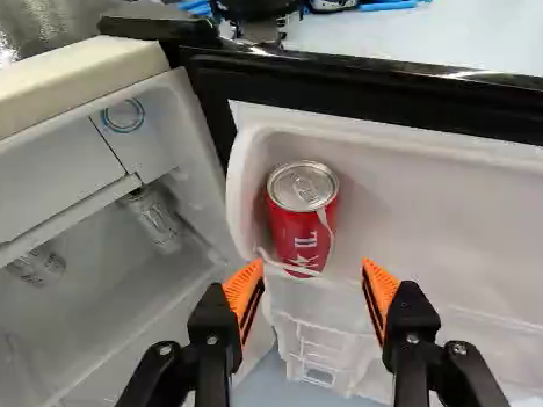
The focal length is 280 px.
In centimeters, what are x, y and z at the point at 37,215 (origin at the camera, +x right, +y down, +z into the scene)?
(-22.1, 1.2, 29.6)

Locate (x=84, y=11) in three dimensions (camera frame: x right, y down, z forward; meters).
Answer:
(-0.169, -0.175, 0.285)

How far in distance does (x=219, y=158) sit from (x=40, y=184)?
0.161 meters

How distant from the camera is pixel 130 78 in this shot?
214 millimetres

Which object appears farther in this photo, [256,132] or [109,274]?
[109,274]

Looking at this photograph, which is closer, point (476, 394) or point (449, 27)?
point (476, 394)

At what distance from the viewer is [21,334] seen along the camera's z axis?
57.5cm

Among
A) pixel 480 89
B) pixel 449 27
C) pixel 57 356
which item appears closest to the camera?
pixel 480 89

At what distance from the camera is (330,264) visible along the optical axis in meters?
0.258

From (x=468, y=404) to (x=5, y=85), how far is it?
289 millimetres

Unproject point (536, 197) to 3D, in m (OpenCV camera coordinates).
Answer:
(0.186, -0.005, 0.170)

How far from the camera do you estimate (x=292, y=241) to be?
219mm

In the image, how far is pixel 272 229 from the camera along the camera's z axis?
0.234 metres

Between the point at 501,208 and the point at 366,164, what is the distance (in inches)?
4.22

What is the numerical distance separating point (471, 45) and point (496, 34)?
0.407m

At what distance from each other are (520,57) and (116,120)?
2.720 metres

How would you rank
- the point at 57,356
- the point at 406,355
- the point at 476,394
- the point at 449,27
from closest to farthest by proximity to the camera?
the point at 476,394
the point at 406,355
the point at 57,356
the point at 449,27

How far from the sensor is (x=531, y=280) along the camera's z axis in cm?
21.2

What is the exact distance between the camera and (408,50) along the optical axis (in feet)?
6.746

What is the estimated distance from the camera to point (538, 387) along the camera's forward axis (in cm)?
27.5

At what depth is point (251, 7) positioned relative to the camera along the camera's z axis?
5.204 ft

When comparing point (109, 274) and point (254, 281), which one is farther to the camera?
point (109, 274)

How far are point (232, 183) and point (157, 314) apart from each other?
1.493ft
